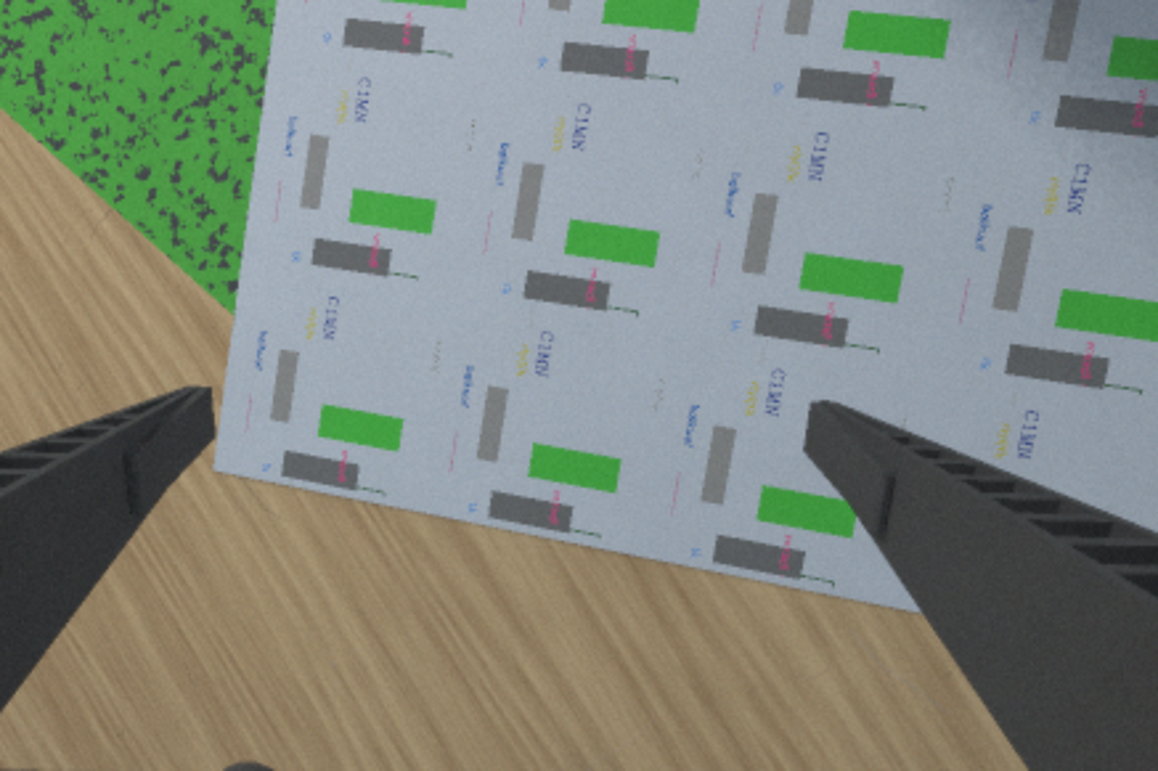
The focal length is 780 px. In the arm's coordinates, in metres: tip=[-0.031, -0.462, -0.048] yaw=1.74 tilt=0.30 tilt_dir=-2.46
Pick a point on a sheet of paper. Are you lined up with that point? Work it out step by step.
Sheet of paper: at (870, 109)
Where the gripper would land: (540, 396)
Gap right in the picture ≈ 0.075 m
Gap up in the picture ≈ 0.068 m
Picture right, in the arm's axes = (cos(yaw), sin(yaw)) = (cos(1.74), sin(1.74)) = (-0.168, 0.986)
Picture up, in the arm's axes = (-sin(yaw), cos(yaw)) = (-0.986, -0.168)
Move = gap right · picture right + gap up · picture up = 0.075 · (-0.168, 0.986) + 0.068 · (-0.986, -0.168) = (-0.080, 0.063) m
New position = tip + move = (-0.031, -0.462) + (-0.080, 0.063) = (-0.111, -0.399) m
Length of the move = √((-0.080)² + 0.063²) = 0.102 m
Lined up (within 0.02 m)? 0.102 ≥ 0.02, so no
